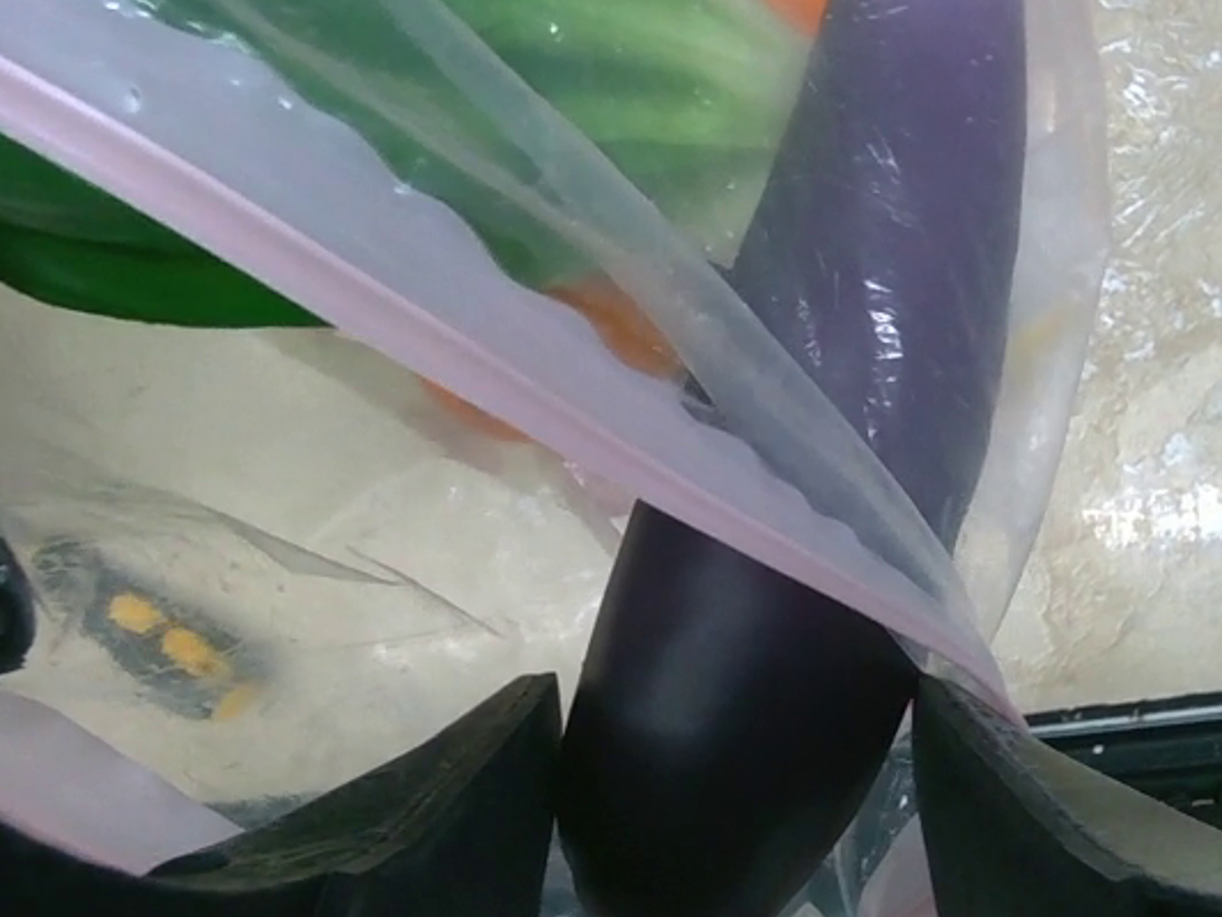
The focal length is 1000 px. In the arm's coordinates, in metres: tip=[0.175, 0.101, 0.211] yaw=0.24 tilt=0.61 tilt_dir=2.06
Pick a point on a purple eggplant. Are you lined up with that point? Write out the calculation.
Purple eggplant: at (745, 692)
Where the gripper would land if lowered straight down: (736, 699)
Error right in the image ≈ 0.005 m
Error up in the image ≈ 0.009 m
Image right, in the arm's axes = (cos(yaw), sin(yaw)) = (cos(0.24), sin(0.24)) = (0.971, 0.238)
Image up, in the arm's axes = (-sin(yaw), cos(yaw)) = (-0.238, 0.971)
Move = error right × image right + error up × image up = 0.005 × (0.971, 0.238) + 0.009 × (-0.238, 0.971) = (0.003, 0.010) m
Target = tip + move = (0.175, 0.101) + (0.003, 0.010) = (0.178, 0.111) m
Length of the move = √(0.003² + 0.010²) = 0.010 m
Lined up (within 0.02 m)? 0.010 < 0.02, so yes
